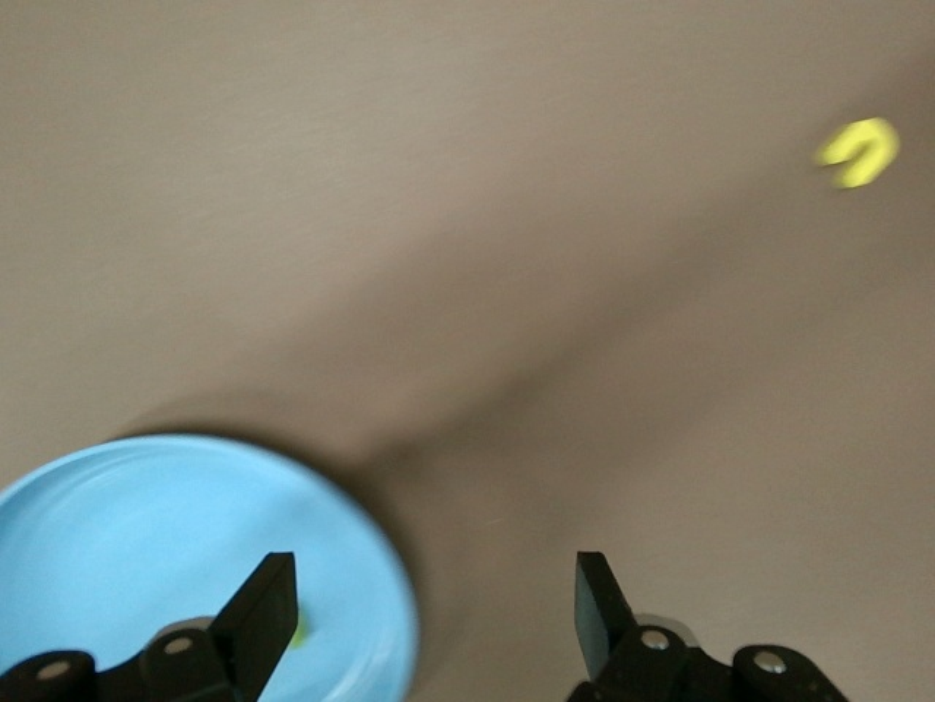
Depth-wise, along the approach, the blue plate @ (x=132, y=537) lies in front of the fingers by 8.8 cm.
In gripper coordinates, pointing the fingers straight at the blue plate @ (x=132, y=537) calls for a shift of 14.4 cm to the left and 2.7 cm down.
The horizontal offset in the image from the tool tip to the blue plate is 14.4 cm to the left.
